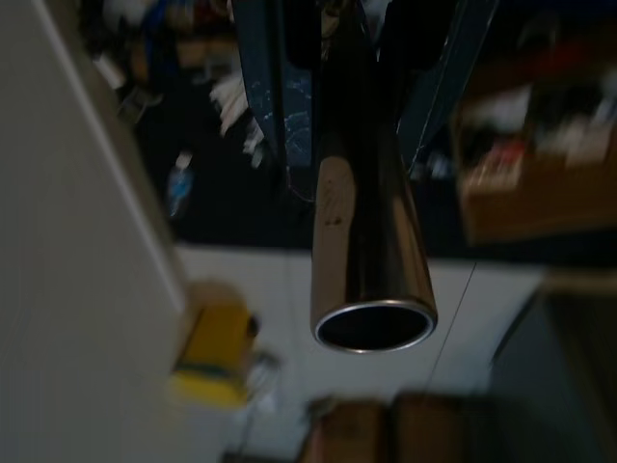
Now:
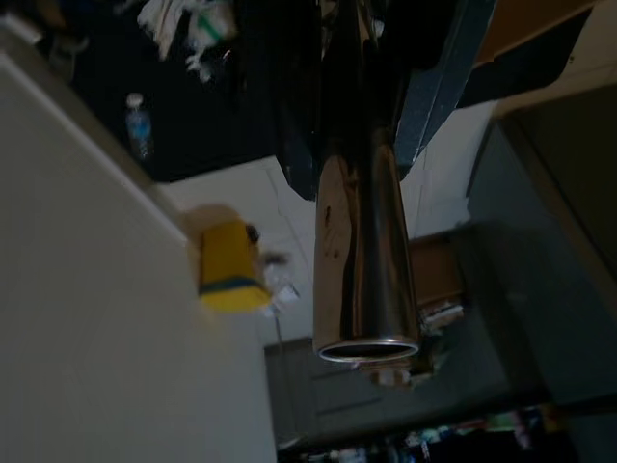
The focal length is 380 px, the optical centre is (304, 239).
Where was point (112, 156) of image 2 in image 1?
[142, 205]
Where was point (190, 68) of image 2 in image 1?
[245, 150]
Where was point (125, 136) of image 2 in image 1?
[163, 191]
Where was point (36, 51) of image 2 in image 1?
[114, 94]
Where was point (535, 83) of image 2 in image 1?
[591, 271]
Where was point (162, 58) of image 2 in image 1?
[222, 134]
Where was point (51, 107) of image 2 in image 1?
[103, 143]
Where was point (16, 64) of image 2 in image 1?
[90, 99]
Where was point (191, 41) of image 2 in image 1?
[252, 129]
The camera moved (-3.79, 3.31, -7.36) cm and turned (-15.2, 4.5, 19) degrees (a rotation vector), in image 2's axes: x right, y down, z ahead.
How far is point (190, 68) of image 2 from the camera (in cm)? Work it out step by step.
Match in image 1: (245, 150)
Lens distortion: small
With the camera's turn undone = (245, 150) rotated by (15.2, -4.5, -19) degrees = (160, 66)
Disparity in x = 160 − 190 = -30 px
Pixels from centre = 160 − 304 = -144 px
Depth = (focal length × move right − pixels from centre × move ahead) ÷ disparity = (380 × (-3.79) − (-144) × (-7.36)) ÷ (-30) = (-1440.2 − 1059.84) ÷ (-30) = -2500.04 ÷ (-30) = 83.3 cm
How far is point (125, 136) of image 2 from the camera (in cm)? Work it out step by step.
Match in image 1: (163, 191)
Lens distortion: small
With the camera's turn undone = (163, 191) rotated by (15.2, -4.5, -19) degrees = (93, 141)
Disparity in x = 93 − 125 = -32 px
Pixels from centre = 93 − 304 = -211 px
Depth = (focal length × move right − pixels from centre × move ahead) ÷ disparity = (380 × (-3.79) − (-211) × (-7.36)) ÷ (-32) = (-1440.2 − 1552.96) ÷ (-32) = -2993.16 ÷ (-32) = 93.5 cm
